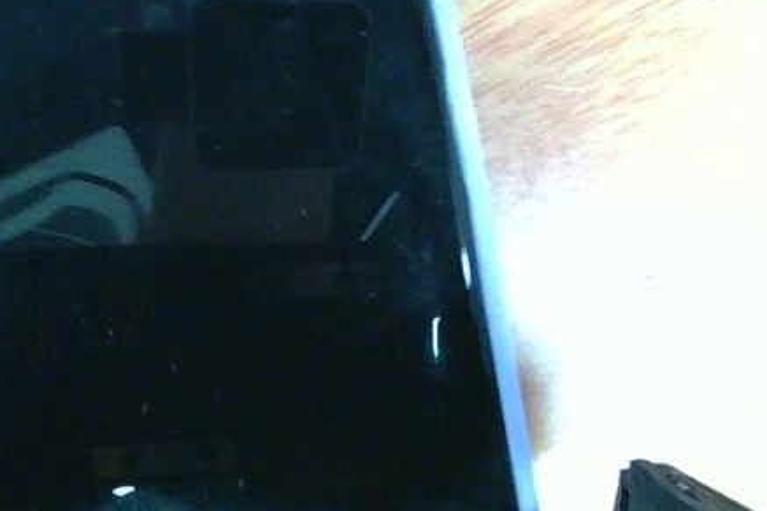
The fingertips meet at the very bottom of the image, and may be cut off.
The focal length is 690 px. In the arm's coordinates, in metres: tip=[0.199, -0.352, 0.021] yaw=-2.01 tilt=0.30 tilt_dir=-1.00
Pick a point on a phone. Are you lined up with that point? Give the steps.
Phone: at (132, 95)
Going straight down, the gripper lands at: (293, 500)
Gap right in the image ≈ -0.020 m
Gap up in the image ≈ 0.055 m
Image right, in the arm's axes = (cos(yaw), sin(yaw)) = (cos(-2.01), sin(-2.01)) = (-0.425, -0.905)
Image up, in the arm's axes = (-sin(yaw), cos(yaw)) = (0.905, -0.425)
Move = gap right × image right + gap up × image up = -0.020 × (-0.425, -0.905) + 0.055 × (0.905, -0.425) = (0.058, -0.005) m
Target = tip + move = (0.199, -0.352) + (0.058, -0.005) = (0.257, -0.357) m
Length of the move = √(0.058² + (-0.005)²) = 0.058 m
Lined up (within 0.02 m)? 0.058 ≥ 0.02, so no
